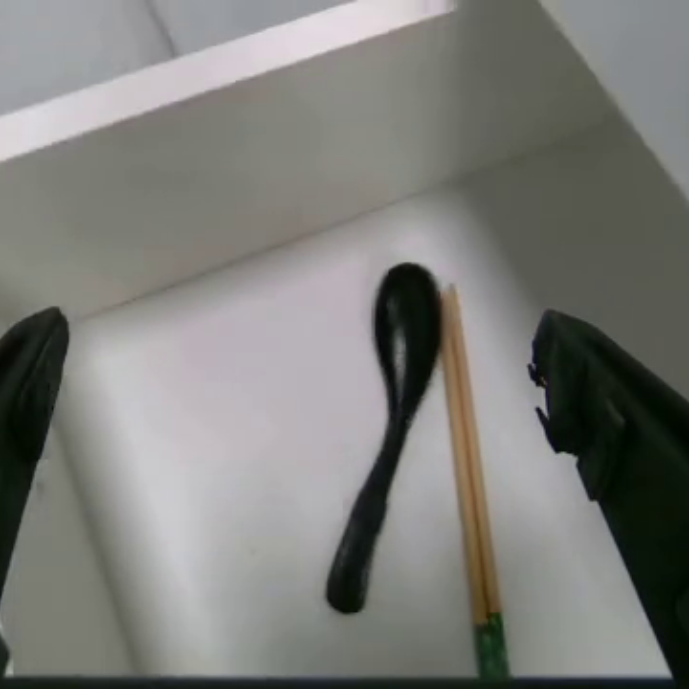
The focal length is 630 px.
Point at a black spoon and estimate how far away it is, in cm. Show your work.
Pixel: (408, 295)
Edges: (357, 611), (417, 266)
Apparent span = sqrt((417 - 357)^2 + (611 - 266)^2) = 350 px
Real span: about 16.6 cm
Depth = focal length * real span / apparent span = 630 * 16.6 / 350 = 29.9 cm
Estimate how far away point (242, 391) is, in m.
0.319
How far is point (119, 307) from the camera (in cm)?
33.5
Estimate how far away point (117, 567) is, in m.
0.289
